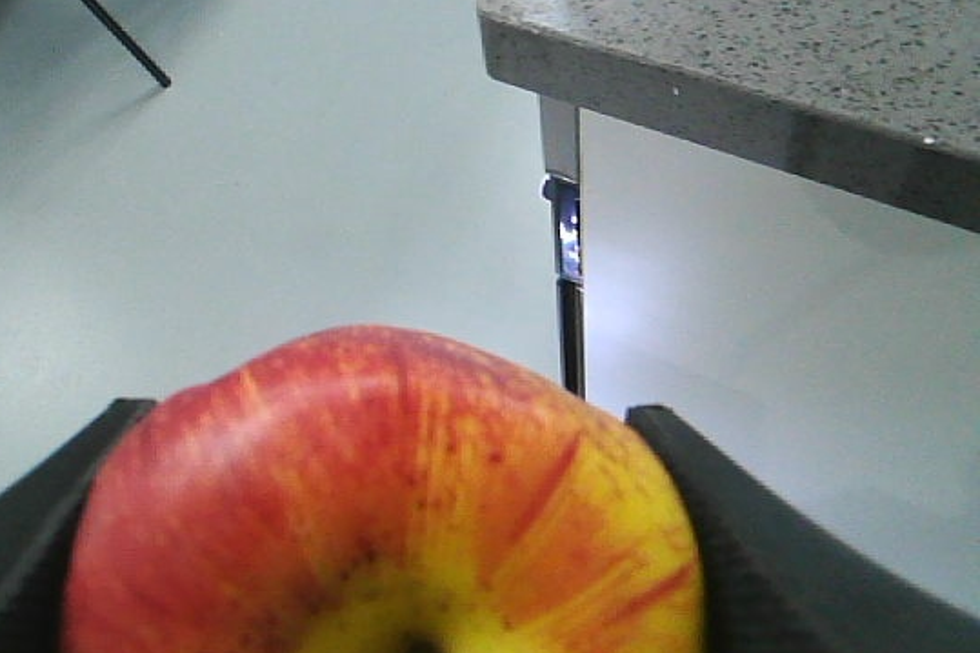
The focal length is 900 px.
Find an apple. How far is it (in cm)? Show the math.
Pixel: (380, 517)
Endpoints: (82, 516), (686, 516)
Size in pixels = 686 - 82 = 604 px
True size ≈ 5.8 cm
Depth = focal length * true size / size in pixels = 900 * 5.8 / 604 = 8.6 cm
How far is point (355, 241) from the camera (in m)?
1.307
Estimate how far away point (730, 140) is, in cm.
33.3
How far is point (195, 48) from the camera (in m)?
1.554
